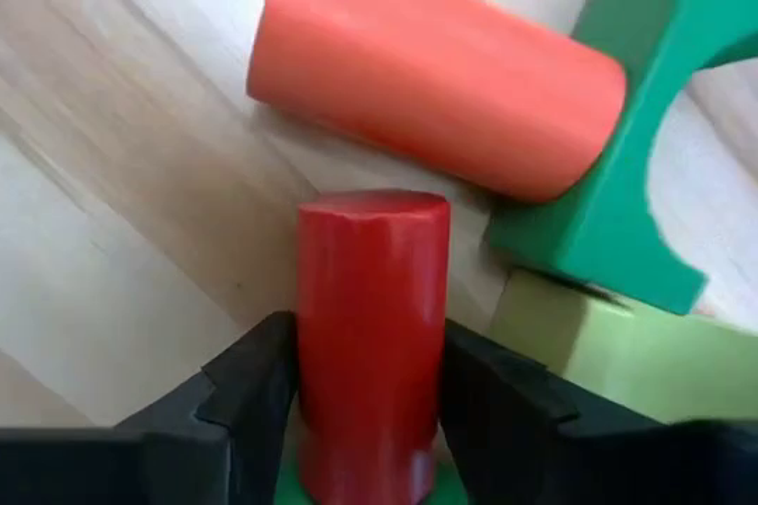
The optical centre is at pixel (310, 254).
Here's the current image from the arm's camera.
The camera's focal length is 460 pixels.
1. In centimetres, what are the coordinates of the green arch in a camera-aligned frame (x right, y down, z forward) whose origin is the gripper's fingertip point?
(4.6, -3.6, -3.0)
